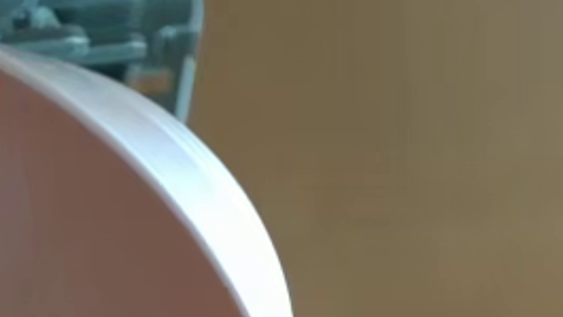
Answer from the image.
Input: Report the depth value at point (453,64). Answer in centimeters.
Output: I'd estimate 61.8 centimeters.
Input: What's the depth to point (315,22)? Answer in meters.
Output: Close to 0.596 meters.
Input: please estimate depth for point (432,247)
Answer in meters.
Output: 0.851 meters.
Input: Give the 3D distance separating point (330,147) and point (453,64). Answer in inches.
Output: 6.3 inches
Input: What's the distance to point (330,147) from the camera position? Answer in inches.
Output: Estimated at 28.2 inches.
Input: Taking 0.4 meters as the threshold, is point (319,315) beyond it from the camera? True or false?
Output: true
